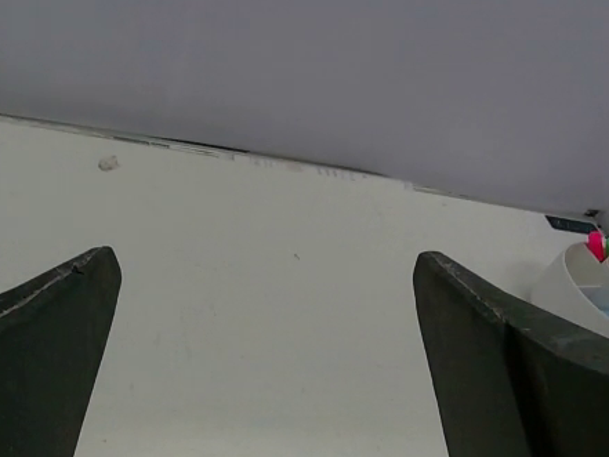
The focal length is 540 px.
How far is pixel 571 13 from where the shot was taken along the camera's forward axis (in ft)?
2.37

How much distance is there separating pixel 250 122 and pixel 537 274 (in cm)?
48.0

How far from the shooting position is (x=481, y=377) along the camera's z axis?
102 millimetres

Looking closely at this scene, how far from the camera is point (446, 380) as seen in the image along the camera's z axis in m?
0.12

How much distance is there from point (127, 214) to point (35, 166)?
0.425ft

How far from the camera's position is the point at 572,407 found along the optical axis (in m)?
0.07

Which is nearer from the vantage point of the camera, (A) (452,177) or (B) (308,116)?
(B) (308,116)

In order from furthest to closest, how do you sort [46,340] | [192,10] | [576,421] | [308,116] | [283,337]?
1. [308,116]
2. [192,10]
3. [283,337]
4. [46,340]
5. [576,421]

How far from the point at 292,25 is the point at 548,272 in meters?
0.46

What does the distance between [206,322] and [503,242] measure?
49.9 centimetres

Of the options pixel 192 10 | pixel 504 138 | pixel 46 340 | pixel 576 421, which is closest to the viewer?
pixel 576 421

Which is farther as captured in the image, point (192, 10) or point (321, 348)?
point (192, 10)

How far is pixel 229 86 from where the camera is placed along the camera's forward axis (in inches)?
28.62

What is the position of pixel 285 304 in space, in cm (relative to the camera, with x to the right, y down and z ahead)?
(-2.2, 8.5, 62.1)

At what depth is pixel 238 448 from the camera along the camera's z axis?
1.606ft

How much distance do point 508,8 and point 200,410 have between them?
0.62 metres

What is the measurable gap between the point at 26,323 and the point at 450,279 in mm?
86

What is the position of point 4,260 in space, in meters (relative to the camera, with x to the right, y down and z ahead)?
(-0.303, 0.032, 0.536)

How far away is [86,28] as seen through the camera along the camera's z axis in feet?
2.09

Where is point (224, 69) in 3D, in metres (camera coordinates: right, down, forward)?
(-0.106, -0.211, 0.707)

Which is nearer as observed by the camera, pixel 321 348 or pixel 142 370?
pixel 142 370

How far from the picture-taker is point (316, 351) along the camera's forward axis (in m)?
0.59

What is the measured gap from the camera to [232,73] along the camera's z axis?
28.06 inches
